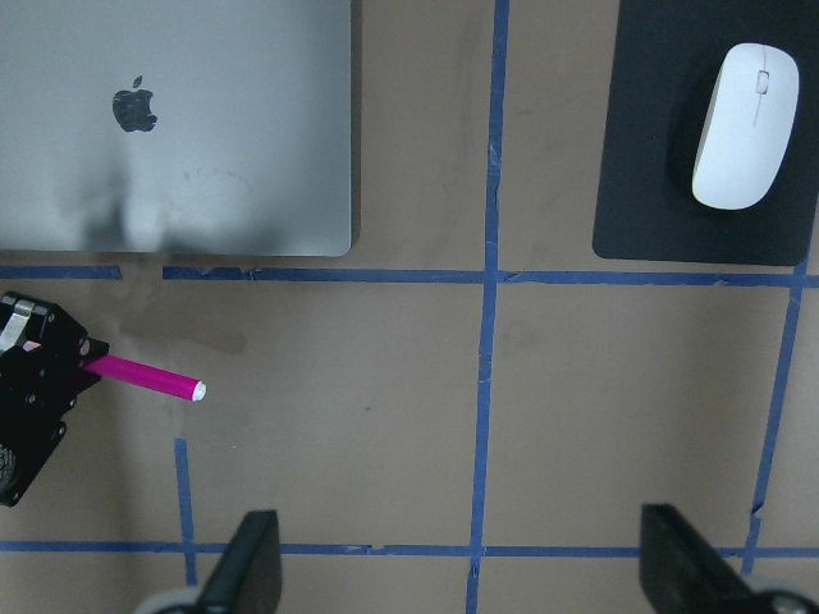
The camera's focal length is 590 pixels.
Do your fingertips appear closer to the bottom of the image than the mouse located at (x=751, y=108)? Yes.
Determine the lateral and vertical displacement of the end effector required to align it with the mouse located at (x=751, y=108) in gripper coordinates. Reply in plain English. The in-plane displacement from the gripper axis to the mouse located at (x=751, y=108) amounts to 22 cm right and 17 cm up.
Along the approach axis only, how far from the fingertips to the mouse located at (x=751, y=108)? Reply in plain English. For the fingertips to be even with the mouse located at (x=751, y=108), the arm must advance 26 cm.
